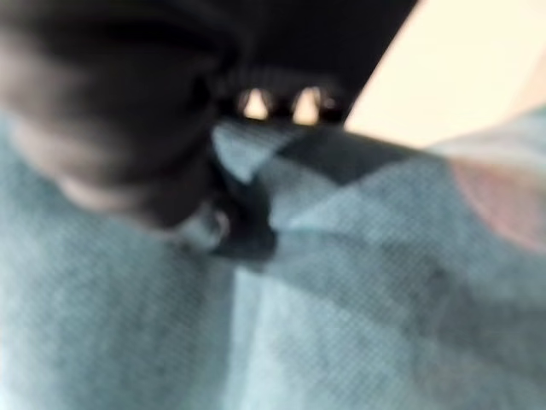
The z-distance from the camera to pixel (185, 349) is 80 mm.
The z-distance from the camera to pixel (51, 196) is 80 mm.
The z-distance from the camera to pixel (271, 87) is 65 mm.
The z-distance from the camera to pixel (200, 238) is 78 mm.
